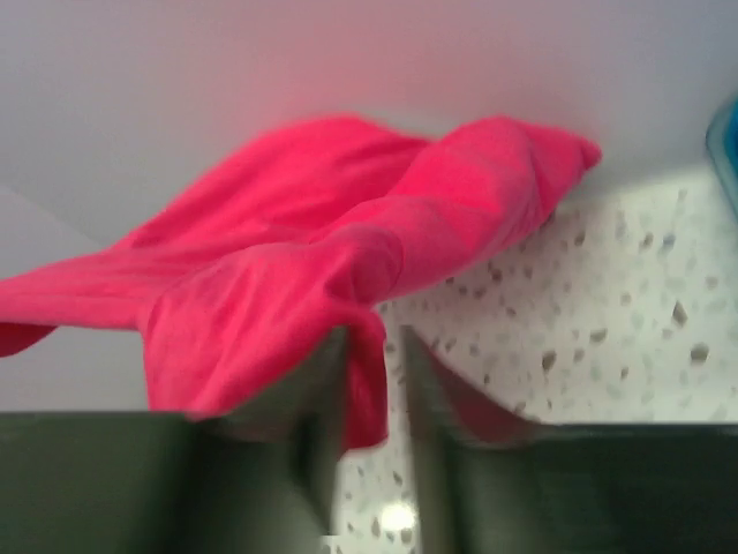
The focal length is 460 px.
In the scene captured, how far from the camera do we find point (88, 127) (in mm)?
600

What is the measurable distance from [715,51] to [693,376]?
310 millimetres

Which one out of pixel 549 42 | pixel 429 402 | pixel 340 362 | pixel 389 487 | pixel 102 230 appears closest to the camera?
pixel 429 402

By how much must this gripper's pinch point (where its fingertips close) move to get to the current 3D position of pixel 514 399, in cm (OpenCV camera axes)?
(15.3, 11.0, 35.3)

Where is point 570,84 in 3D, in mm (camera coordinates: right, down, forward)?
(201, -209, 472)

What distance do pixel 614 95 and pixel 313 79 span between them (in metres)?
0.325

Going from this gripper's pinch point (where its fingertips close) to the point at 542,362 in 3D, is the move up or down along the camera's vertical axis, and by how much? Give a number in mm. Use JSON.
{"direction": "down", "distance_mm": 70}

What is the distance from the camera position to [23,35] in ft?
1.640

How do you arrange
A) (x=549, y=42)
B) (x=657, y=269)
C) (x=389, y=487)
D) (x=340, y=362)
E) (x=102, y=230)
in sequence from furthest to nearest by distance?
(x=102, y=230), (x=389, y=487), (x=657, y=269), (x=549, y=42), (x=340, y=362)

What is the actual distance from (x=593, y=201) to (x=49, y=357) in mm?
863

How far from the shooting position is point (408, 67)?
477 millimetres

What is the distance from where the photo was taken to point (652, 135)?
511mm

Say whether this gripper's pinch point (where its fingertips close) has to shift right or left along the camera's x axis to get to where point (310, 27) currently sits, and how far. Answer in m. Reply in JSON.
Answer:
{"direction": "left", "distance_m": 0.067}

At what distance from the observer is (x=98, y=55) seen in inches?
19.99

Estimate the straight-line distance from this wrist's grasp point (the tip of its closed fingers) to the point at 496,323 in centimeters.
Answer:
44.0

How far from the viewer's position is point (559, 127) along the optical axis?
516 mm

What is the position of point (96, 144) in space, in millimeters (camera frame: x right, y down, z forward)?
(-392, -193, 623)

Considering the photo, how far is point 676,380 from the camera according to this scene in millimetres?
426

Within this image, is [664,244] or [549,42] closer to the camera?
[549,42]

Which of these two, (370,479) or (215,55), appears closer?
(215,55)

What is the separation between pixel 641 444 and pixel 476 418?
4.7 centimetres

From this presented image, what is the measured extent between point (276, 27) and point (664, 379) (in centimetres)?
51.9

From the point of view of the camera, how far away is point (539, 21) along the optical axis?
1.390ft

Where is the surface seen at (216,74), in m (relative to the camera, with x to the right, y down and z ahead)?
(-0.184, -0.238, 0.511)

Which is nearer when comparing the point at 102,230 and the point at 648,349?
the point at 648,349

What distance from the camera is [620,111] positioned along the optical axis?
490 millimetres

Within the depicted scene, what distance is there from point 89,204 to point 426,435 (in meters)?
0.831
